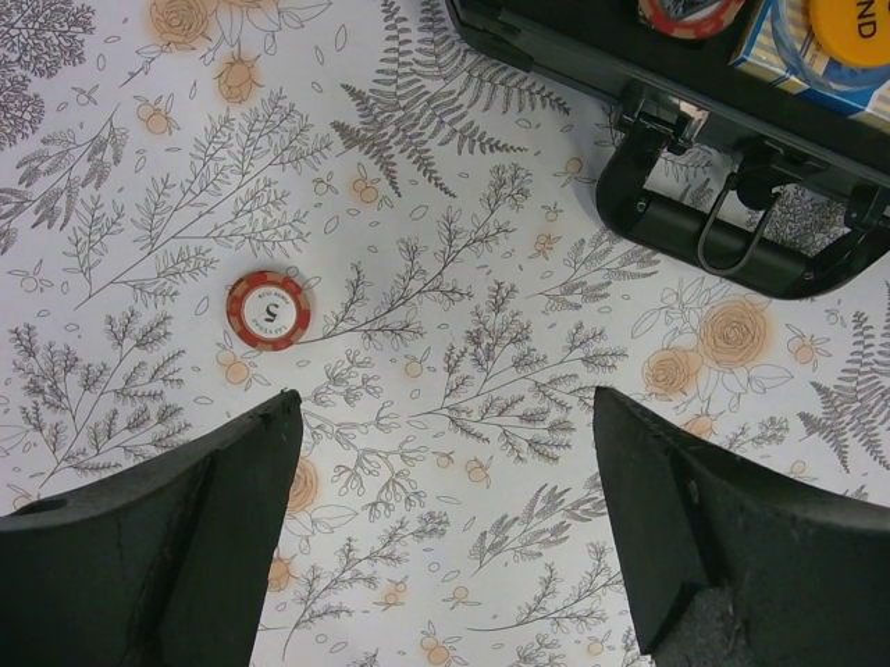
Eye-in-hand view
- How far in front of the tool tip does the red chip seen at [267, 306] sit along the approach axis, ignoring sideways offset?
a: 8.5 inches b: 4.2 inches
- b
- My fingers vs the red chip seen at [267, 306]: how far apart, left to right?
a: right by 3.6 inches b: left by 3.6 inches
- b
